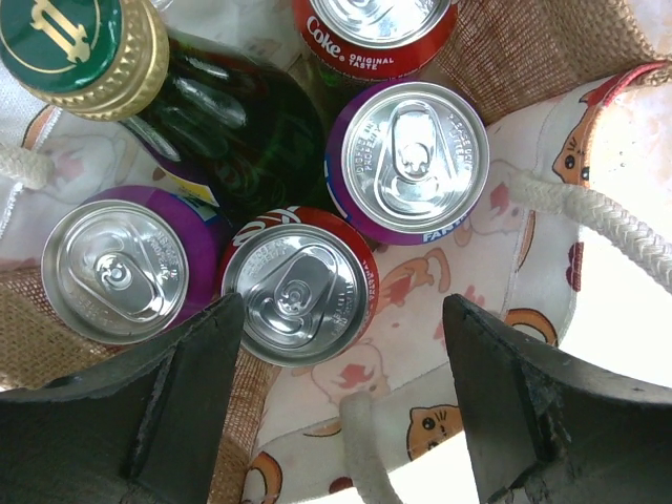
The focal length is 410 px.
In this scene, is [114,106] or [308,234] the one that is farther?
[308,234]

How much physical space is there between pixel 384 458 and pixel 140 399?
3.13 inches

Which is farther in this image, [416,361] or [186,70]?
[416,361]

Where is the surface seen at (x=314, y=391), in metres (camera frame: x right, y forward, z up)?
(-0.011, 0.168, -0.057)

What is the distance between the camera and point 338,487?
0.120 metres

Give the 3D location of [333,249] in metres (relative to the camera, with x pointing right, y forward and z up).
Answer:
(-0.003, 0.149, 0.001)

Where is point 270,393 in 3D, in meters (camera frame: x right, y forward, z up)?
(-0.033, 0.189, -0.065)

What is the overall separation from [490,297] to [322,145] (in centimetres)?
9.6

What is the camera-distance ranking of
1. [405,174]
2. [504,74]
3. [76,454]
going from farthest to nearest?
[504,74], [405,174], [76,454]

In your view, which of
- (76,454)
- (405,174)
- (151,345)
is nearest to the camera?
(76,454)

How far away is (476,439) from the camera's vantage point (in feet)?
0.369

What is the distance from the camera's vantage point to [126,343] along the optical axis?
5.97 inches

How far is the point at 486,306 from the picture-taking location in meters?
0.165

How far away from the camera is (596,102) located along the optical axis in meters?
0.113

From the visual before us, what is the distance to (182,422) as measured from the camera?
95 millimetres

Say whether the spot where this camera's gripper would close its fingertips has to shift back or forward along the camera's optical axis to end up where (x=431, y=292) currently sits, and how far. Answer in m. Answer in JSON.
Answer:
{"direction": "forward", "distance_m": 0.053}

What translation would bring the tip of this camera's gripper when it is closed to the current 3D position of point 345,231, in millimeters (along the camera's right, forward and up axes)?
(1, 6, 27)

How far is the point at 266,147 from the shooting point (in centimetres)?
15.0

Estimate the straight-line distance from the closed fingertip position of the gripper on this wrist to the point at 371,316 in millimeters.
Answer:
16

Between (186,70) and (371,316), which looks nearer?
(186,70)

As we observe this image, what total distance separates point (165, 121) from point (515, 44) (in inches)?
5.31

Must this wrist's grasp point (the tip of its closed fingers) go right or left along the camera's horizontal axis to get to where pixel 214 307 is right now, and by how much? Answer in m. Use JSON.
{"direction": "left", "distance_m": 0.041}

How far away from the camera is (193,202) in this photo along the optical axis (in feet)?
0.548

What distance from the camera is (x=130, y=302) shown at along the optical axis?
149 millimetres

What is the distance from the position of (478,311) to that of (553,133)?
61 millimetres

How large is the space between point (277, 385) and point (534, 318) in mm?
115

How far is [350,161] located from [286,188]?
3.4cm
